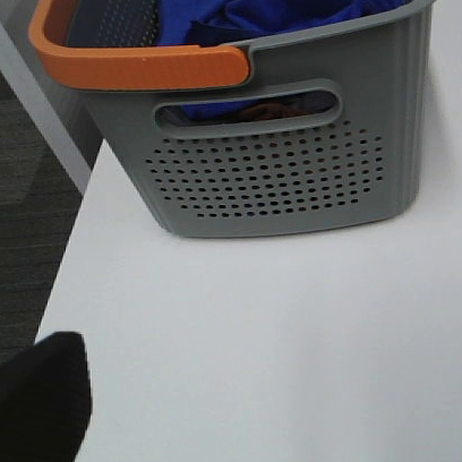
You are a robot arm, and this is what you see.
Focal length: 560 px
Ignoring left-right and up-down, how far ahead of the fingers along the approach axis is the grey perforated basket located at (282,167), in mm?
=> 284 mm
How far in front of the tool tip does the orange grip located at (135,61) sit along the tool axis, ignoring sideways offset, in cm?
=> 22.9 cm
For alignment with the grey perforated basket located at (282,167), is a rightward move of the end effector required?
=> Nope
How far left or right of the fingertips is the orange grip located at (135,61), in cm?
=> 9.2 cm to the left
